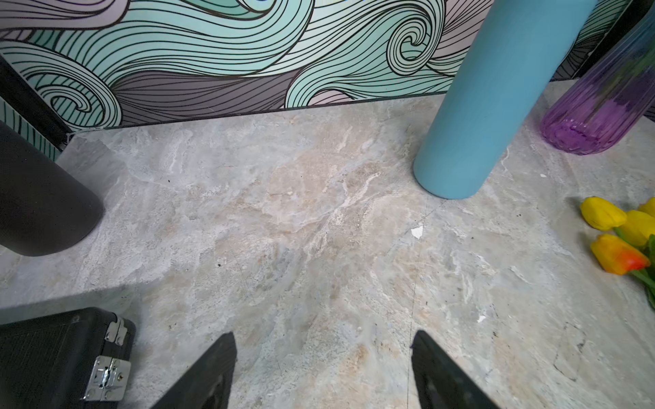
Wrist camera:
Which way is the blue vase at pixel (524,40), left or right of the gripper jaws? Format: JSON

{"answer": "right"}

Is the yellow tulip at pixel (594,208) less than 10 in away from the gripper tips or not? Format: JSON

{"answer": false}

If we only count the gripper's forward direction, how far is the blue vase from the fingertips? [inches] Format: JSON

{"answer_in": 6.5}

